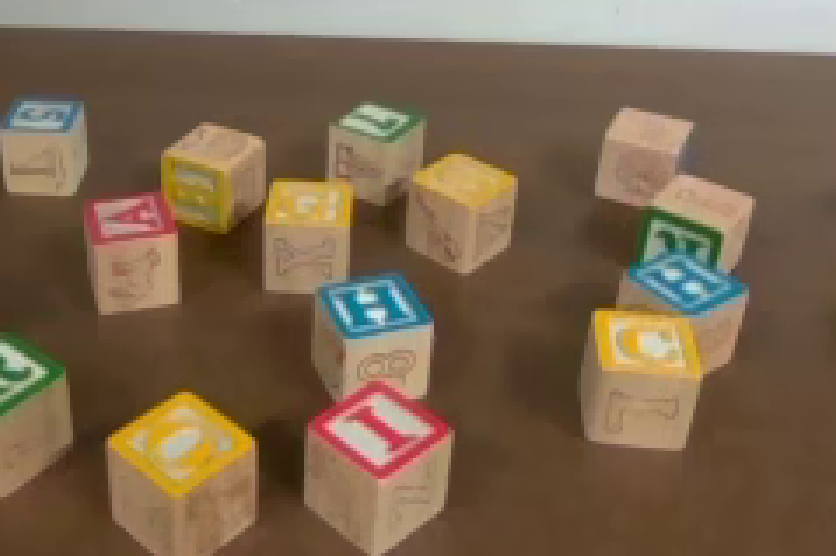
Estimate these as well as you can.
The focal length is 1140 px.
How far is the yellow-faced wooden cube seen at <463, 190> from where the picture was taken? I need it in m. About 0.430 m.
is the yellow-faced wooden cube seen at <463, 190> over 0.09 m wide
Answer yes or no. No.
